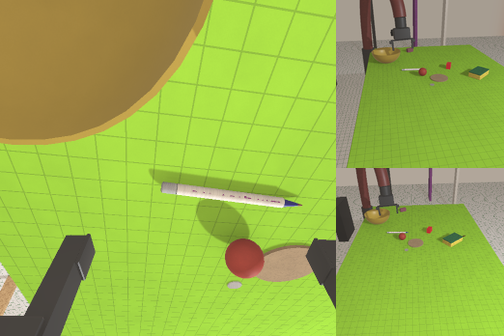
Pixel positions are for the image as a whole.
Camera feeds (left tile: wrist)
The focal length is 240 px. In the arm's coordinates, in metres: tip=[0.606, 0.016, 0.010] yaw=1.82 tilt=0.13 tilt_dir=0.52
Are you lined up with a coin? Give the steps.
Coin: at (233, 285)
Where the gripper would land: (189, 129)
Offset right in the picture ≈ 0.077 m
Offset up in the picture ≈ -0.264 m
Picture right, in the arm's axes = (cos(yaw), sin(yaw)) = (cos(1.82), sin(1.82)) = (-0.247, 0.969)
Picture up, in the arm's axes = (-sin(yaw), cos(yaw)) = (-0.969, -0.247)
Move = offset right × picture right + offset up × picture up = 0.077 × (-0.247, 0.969) + (-0.264) × (-0.969, -0.247) = (0.237, 0.140) m
New position = tip + move = (0.606, 0.016) + (0.237, 0.140) = (0.843, 0.156) m
Distance to move = √(0.237² + 0.140²) = 0.275 m
Lined up (within 0.02 m)? 0.275 ≥ 0.02, so no
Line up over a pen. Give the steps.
Pen: at (226, 195)
Where the gripper would land: (189, 129)
Offset right in the picture ≈ 0.036 m
Offset up in the picture ≈ -0.064 m
Picture right, in the arm's axes = (cos(yaw), sin(yaw)) = (cos(1.82), sin(1.82)) = (-0.247, 0.969)
Picture up, in the arm's axes = (-sin(yaw), cos(yaw)) = (-0.969, -0.247)
Move = offset right × picture right + offset up × picture up = 0.036 × (-0.247, 0.969) + (-0.064) × (-0.969, -0.247) = (0.053, 0.051) m
New position = tip + move = (0.606, 0.016) + (0.053, 0.051) = (0.659, 0.067) m
Distance to move = √(0.053² + 0.051²) = 0.074 m
Lined up to begin with (within 0.02 m)? 0.074 ≥ 0.02, so no
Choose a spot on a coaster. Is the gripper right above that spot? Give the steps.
Coaster: at (285, 264)
Where the gripper would land: (189, 129)
Offset right in the picture ≈ 0.134 m
Offset up in the picture ≈ -0.199 m
Picture right, in the arm's axes = (cos(yaw), sin(yaw)) = (cos(1.82), sin(1.82)) = (-0.247, 0.969)
Picture up, in the arm's axes = (-sin(yaw), cos(yaw)) = (-0.969, -0.247)
Move = offset right × picture right + offset up × picture up = 0.134 × (-0.247, 0.969) + (-0.199) × (-0.969, -0.247) = (0.160, 0.179) m
New position = tip + move = (0.606, 0.016) + (0.160, 0.179) = (0.766, 0.195) m
Distance to move = √(0.160² + 0.179²) = 0.240 m
Lined up (within 0.02 m)? 0.240 ≥ 0.02, so no
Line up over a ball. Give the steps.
Ball: at (244, 258)
Where the gripper would land: (189, 129)
Offset right in the picture ≈ 0.062 m
Offset up in the picture ≈ -0.134 m
Picture right, in the arm's axes = (cos(yaw), sin(yaw)) = (cos(1.82), sin(1.82)) = (-0.247, 0.969)
Picture up, in the arm's axes = (-sin(yaw), cos(yaw)) = (-0.969, -0.247)
Move = offset right × picture right + offset up × picture up = 0.062 × (-0.247, 0.969) + (-0.134) × (-0.969, -0.247) = (0.115, 0.093) m
New position = tip + move = (0.606, 0.016) + (0.115, 0.093) = (0.721, 0.109) m
Distance to move = √(0.115² + 0.093²) = 0.148 m
Lined up to begin with (within 0.02 m)? 0.148 ≥ 0.02, so no
